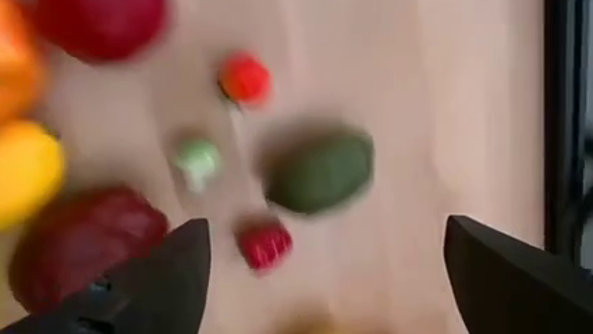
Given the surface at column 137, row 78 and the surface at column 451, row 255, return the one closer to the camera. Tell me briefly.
Should be the surface at column 451, row 255.
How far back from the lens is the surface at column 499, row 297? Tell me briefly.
Approximately 3.4 in.
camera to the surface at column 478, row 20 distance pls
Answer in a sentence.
It's about 12.7 in away.
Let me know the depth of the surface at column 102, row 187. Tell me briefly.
About 11.4 in from the camera.
